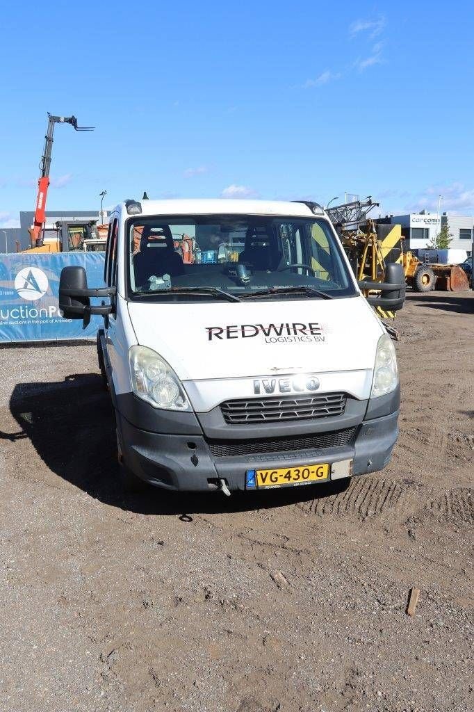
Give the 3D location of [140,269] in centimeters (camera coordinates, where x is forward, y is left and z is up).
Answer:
(529, 77, 69)

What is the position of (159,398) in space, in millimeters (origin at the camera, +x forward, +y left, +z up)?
(4297, 505, -274)

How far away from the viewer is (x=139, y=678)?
3.03 m

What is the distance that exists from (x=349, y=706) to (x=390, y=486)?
8.62 feet

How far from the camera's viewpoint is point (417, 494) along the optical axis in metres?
5.15

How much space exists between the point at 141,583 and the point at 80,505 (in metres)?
1.37

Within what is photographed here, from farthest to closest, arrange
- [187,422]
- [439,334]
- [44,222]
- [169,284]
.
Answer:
[44,222]
[439,334]
[169,284]
[187,422]

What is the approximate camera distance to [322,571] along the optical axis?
399 cm

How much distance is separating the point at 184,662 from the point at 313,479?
1.60 meters

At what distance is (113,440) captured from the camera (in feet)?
22.1

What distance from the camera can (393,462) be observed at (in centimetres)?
593

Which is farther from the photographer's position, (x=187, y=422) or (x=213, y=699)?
(x=187, y=422)

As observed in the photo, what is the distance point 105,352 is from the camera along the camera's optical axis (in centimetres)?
688

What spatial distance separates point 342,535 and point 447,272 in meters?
26.5

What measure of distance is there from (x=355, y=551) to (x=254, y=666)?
4.32 ft

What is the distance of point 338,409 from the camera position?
14.5 feet

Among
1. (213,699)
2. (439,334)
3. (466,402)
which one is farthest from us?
(439,334)

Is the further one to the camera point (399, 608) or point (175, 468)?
point (175, 468)

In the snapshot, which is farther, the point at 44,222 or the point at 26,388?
the point at 44,222

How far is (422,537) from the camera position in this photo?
4.40m

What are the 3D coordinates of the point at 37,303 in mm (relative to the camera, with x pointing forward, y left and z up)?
(13539, 4099, 1077)

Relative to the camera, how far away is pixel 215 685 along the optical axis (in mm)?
2979

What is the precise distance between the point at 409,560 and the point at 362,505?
2.79 ft
